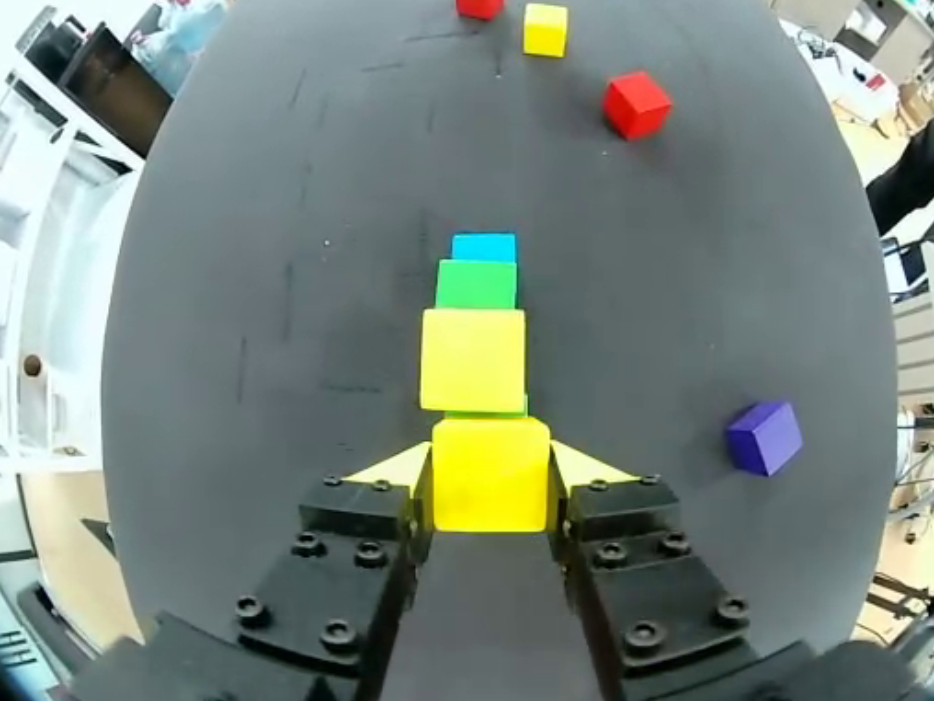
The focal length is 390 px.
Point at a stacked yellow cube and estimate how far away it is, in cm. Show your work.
Pixel: (475, 361)
Edges: (422, 359), (525, 362)
Size in the image = sqrt((525 - 422)^2 + (362 - 359)^2) = 103 px
Actual size ≈ 3.1 cm
Distance = focal length * actual size / size in the image = 390 * 3.1 / 103 = 11.7 cm
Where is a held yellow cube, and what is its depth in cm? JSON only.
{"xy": [489, 482], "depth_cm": 9.5}
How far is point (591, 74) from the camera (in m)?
0.24
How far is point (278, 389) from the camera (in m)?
0.20
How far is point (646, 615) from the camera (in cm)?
4.3
